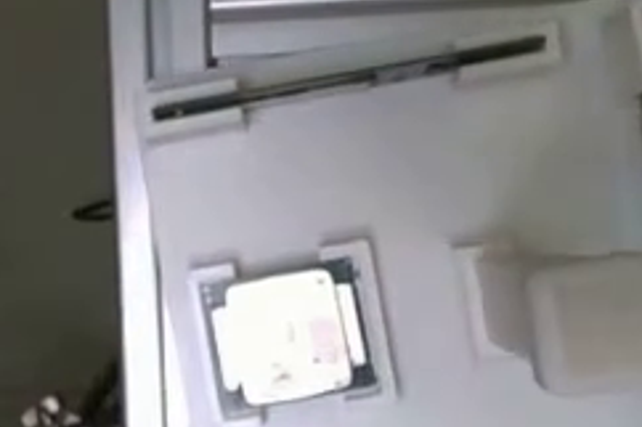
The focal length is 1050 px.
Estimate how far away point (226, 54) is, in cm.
38.7
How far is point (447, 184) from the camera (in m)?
0.37
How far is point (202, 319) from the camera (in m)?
0.37
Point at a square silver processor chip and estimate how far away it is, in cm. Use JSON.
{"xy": [285, 330], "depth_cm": 35.9}
